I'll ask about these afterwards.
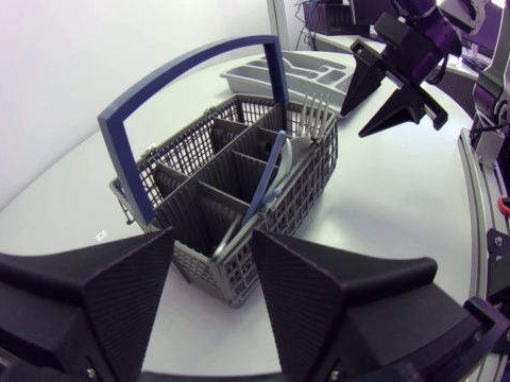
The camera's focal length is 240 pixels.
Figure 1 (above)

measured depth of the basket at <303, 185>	0.220 m
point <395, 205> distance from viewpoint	0.305 m
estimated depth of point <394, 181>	0.335 m
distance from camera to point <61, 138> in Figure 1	0.491 m
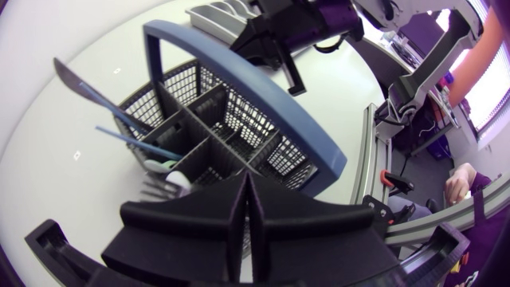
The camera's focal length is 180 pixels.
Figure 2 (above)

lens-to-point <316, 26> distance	0.175 m
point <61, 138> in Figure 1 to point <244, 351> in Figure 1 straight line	0.665 m
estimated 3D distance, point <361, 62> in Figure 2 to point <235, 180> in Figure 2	0.769 m
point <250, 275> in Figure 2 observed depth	0.206 m
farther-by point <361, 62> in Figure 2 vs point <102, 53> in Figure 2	0.225 m
